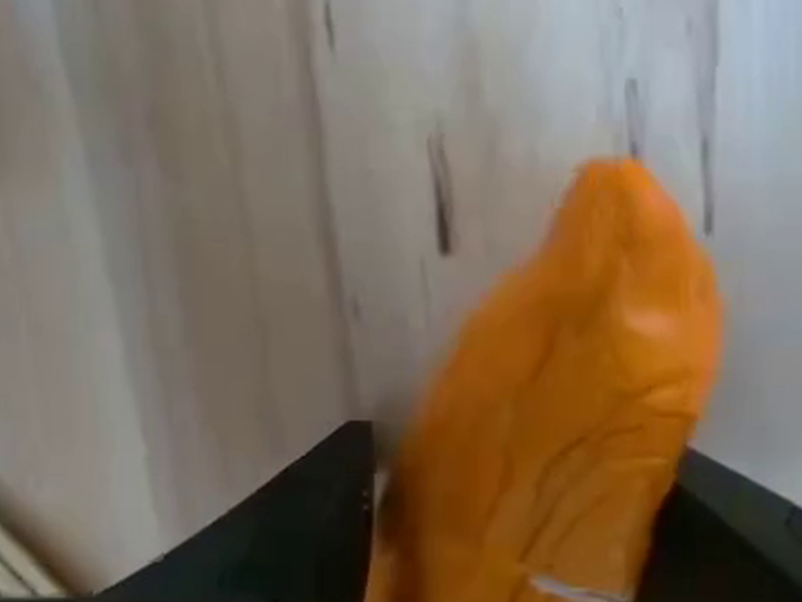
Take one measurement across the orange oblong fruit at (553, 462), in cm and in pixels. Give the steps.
Physical size ≈ 3.4 cm
Edges: (420, 413), (660, 503)
Apparent size = √((660 - 420)² + (503 - 413)²) = 256 px
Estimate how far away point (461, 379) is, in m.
0.10
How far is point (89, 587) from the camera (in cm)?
11.9
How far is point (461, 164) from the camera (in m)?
0.10
